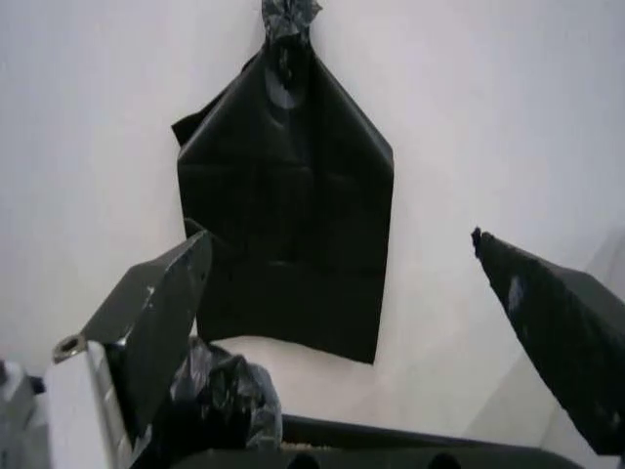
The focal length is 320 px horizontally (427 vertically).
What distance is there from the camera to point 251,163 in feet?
1.450

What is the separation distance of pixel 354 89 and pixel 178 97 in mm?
247

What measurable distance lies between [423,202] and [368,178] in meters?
0.098

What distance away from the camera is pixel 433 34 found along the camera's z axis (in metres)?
0.389

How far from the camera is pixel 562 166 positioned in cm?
42.3

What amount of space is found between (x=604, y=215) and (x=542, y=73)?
0.187 m

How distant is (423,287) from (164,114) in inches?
17.33

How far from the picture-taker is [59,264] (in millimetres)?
561

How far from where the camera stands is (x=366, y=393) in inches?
23.18

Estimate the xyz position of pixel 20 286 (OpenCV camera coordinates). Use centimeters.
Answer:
(-53.3, 7.0, 58.5)

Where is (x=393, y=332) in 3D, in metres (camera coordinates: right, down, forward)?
(0.147, 0.122, 0.538)

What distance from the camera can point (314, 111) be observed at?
0.413 m

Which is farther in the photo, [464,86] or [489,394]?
[489,394]

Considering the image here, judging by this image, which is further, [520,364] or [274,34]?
[520,364]

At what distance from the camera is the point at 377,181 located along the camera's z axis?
0.418m

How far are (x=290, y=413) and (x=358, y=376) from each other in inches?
6.17

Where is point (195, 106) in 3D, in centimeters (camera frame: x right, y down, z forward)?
(-15.9, -14.0, 45.2)

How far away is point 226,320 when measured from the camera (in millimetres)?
537

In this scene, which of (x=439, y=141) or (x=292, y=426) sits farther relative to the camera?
(x=292, y=426)

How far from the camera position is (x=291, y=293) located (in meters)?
0.501

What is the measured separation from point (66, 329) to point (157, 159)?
35.8cm
